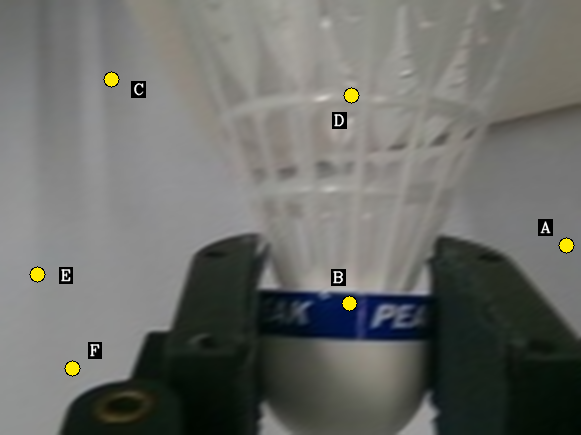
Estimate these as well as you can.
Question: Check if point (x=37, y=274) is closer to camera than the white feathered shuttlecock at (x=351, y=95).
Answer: No.

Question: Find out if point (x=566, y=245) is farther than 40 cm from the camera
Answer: No.

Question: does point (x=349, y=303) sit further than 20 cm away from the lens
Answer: No.

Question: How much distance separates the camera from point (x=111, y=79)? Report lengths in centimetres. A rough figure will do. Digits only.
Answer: 31

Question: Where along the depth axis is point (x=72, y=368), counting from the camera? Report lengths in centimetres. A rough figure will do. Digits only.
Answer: 25

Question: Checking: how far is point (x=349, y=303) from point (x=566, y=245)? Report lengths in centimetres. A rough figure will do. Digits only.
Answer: 18

